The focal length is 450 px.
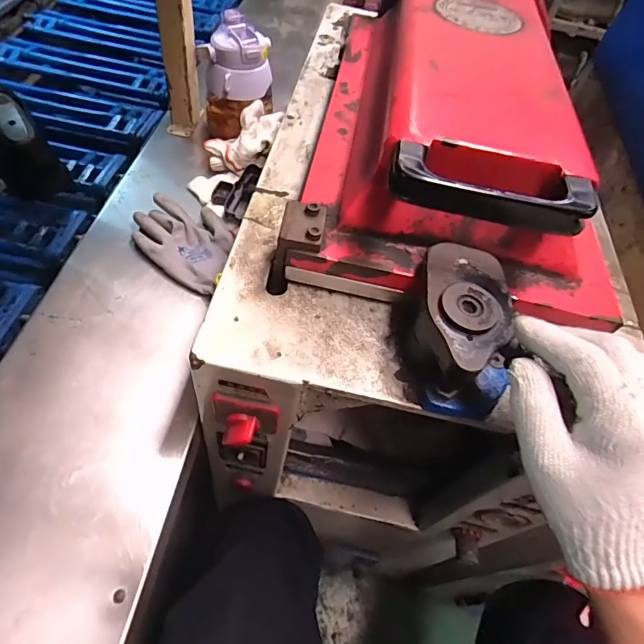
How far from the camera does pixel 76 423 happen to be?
46.8 cm

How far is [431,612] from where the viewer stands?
1.08m

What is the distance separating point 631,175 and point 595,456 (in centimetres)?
51.0

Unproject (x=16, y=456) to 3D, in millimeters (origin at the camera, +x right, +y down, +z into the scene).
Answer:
(-298, 127, 442)

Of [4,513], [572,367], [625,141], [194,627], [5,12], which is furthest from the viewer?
[5,12]

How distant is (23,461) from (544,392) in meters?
0.46

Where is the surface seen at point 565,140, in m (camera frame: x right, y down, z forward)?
(0.203, -0.154, 0.376)

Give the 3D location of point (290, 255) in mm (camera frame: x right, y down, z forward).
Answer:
(-28, -58, 378)

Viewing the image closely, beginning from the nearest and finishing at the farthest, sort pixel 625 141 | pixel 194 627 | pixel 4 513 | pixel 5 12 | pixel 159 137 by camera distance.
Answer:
1. pixel 4 513
2. pixel 194 627
3. pixel 625 141
4. pixel 159 137
5. pixel 5 12

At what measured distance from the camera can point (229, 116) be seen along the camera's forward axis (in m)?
0.70

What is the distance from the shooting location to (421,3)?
489mm

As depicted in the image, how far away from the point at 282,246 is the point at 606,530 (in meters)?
0.28

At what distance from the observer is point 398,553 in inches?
35.30

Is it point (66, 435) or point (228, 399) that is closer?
point (228, 399)

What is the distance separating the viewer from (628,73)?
2.102 feet

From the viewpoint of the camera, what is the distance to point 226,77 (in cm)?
63.0

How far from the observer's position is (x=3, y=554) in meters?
0.41

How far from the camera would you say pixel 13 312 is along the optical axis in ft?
1.79

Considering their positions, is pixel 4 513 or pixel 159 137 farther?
pixel 159 137

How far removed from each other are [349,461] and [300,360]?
323 millimetres

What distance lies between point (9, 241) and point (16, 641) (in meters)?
0.47

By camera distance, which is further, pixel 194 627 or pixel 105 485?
pixel 194 627

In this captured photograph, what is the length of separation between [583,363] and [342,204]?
0.23 m
